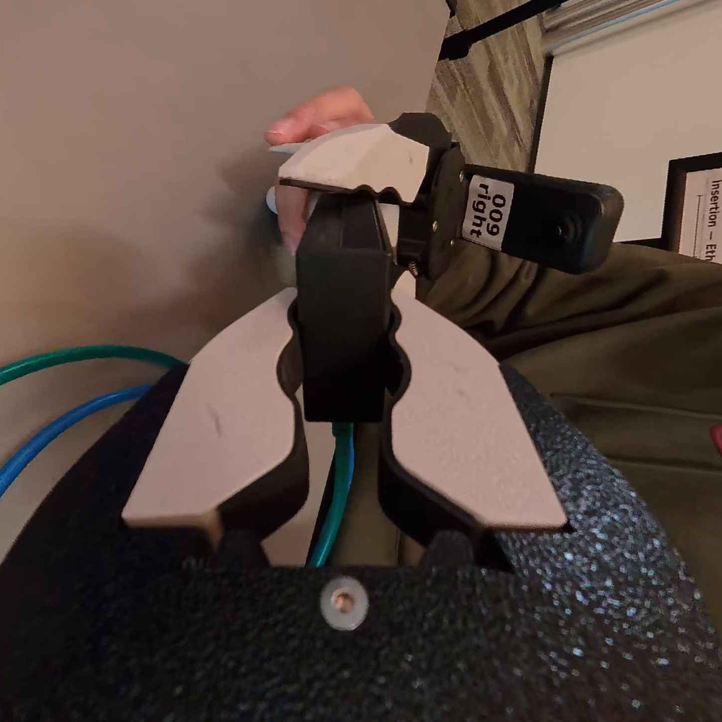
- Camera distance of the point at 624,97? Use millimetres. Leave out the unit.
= 2699
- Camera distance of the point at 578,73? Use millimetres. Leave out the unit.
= 2948
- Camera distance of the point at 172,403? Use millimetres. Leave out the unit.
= 82
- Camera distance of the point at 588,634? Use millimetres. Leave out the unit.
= 51
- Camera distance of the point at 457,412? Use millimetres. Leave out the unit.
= 83
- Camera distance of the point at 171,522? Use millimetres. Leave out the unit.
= 63
